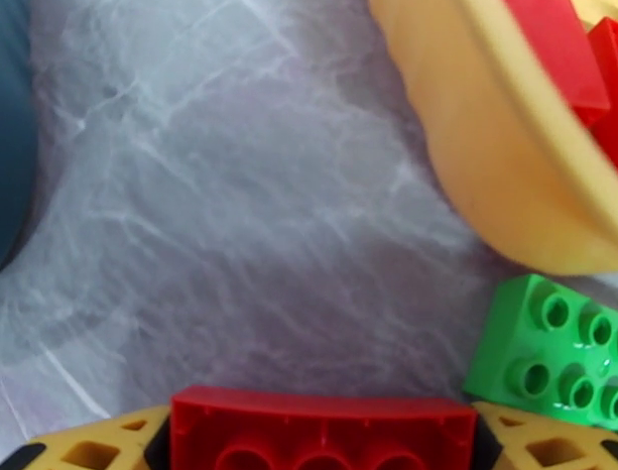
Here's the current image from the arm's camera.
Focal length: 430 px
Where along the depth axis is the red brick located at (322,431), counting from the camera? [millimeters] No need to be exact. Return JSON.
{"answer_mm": 73}

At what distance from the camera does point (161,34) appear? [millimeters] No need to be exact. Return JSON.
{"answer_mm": 119}

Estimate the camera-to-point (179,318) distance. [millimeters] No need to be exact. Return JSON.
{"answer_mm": 103}

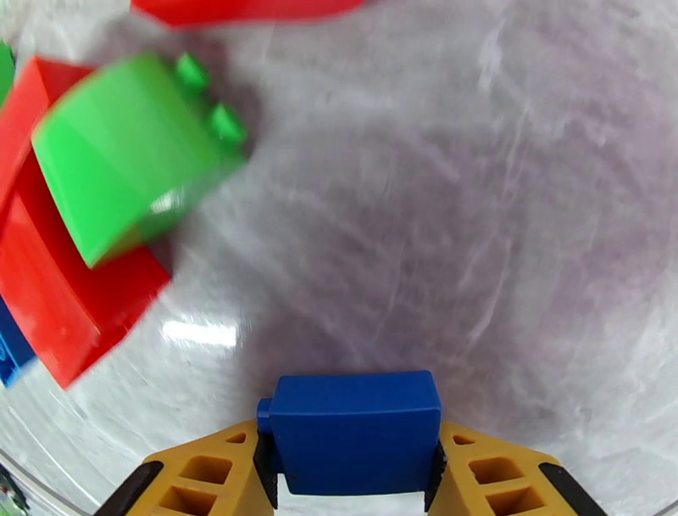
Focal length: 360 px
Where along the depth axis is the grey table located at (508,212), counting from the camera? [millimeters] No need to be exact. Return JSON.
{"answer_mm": 75}

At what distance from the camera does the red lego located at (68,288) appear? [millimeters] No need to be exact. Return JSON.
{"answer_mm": 53}

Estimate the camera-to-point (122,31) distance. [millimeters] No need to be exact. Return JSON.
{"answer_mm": 67}

